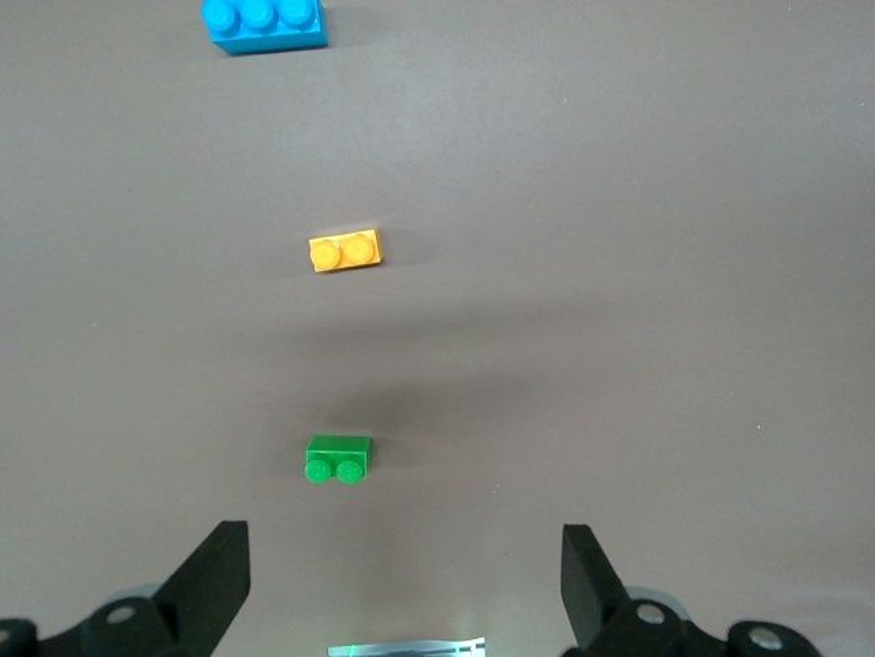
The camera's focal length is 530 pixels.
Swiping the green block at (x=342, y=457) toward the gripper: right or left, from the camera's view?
right
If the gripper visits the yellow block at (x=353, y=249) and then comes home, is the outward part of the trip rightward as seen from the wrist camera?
no
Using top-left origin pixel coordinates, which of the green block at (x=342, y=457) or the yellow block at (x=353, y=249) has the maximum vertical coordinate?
the green block
